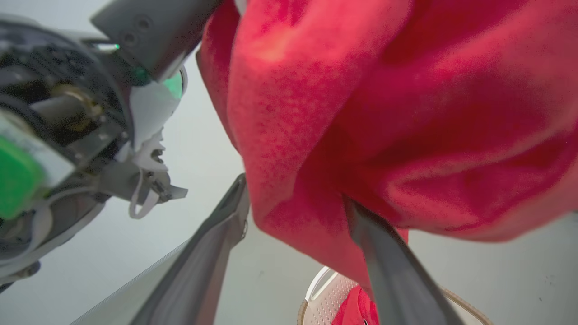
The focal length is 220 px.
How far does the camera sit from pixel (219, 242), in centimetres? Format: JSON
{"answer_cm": 7.4}
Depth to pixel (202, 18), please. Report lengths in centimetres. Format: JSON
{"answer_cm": 8.0}
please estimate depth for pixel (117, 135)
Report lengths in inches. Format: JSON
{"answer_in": 3.1}
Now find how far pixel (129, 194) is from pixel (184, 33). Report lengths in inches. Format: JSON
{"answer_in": 2.9}
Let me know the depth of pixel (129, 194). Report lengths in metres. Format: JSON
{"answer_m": 0.100}
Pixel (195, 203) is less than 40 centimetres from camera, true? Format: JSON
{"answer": false}
